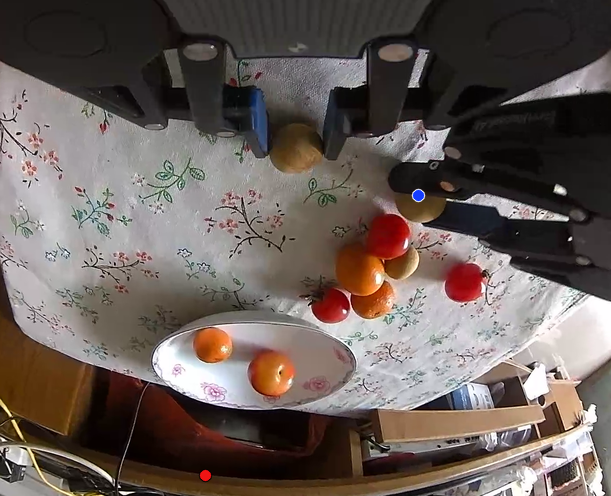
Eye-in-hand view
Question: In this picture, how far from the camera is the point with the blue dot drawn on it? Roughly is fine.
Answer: Roughly 169 mm

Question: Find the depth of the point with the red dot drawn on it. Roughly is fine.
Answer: Roughly 342 mm

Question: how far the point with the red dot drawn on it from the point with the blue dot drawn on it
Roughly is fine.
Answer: Roughly 413 mm

